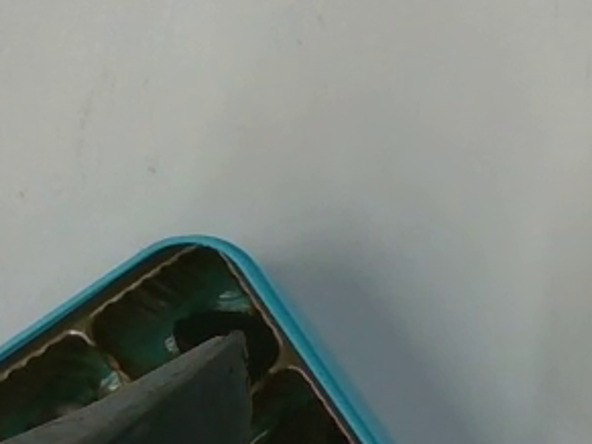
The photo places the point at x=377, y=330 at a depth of 29.9 cm.
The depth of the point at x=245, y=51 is 33.3 cm.
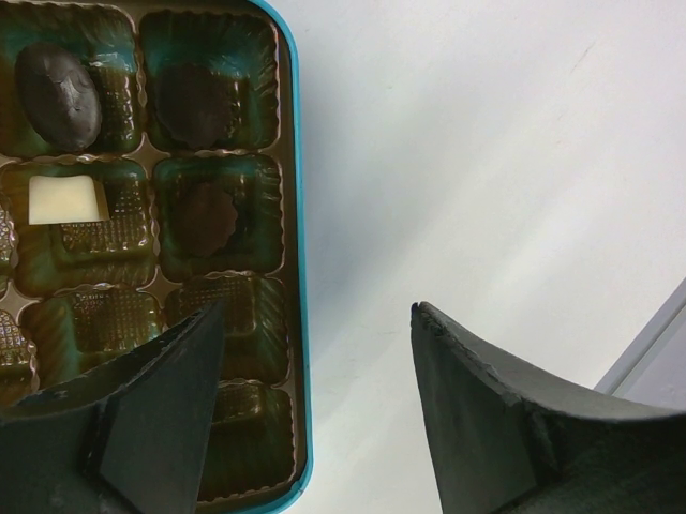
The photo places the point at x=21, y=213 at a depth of 15.0 cm.
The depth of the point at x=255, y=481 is 18.1 cm.
